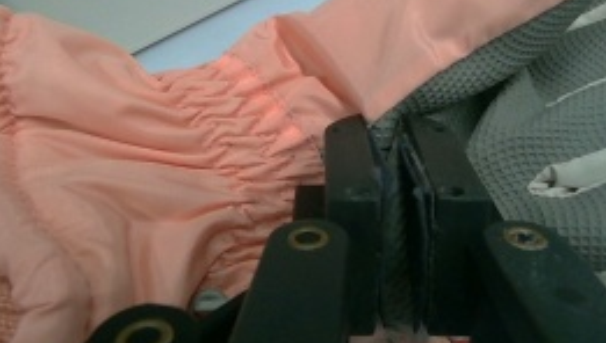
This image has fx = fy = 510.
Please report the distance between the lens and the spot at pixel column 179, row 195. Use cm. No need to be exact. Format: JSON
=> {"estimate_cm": 14}
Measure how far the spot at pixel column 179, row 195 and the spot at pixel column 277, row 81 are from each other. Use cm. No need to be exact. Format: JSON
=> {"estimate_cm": 4}
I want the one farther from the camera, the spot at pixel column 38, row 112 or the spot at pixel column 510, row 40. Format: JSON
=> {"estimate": "spot at pixel column 38, row 112"}
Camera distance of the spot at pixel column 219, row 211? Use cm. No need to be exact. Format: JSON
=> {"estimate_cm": 13}
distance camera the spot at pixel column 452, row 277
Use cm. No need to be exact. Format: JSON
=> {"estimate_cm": 8}
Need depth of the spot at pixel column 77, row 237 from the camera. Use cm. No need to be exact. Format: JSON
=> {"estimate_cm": 12}
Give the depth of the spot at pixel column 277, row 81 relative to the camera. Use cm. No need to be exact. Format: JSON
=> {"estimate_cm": 14}
